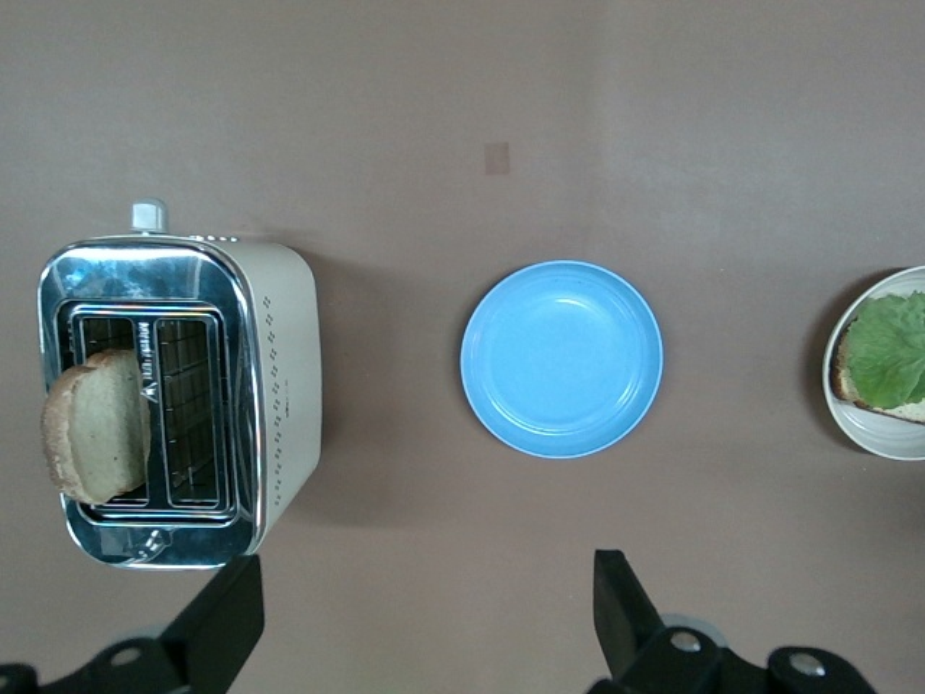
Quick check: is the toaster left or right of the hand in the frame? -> left
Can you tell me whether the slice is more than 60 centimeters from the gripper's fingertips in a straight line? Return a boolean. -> false
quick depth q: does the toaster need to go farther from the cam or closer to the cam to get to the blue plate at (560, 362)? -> farther
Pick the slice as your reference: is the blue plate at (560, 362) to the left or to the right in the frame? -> right
